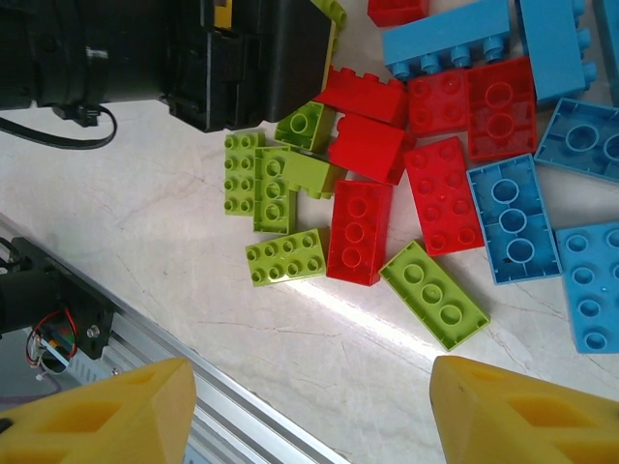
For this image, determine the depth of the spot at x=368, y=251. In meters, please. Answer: 0.238 m.
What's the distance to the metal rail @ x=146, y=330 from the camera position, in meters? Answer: 0.376 m.
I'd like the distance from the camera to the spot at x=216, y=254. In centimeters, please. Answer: 32.5 cm.
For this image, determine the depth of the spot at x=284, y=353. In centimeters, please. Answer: 29.8 cm.
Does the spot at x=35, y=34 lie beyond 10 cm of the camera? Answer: Yes.
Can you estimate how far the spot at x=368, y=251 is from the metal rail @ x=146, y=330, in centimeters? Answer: 25.5 cm.
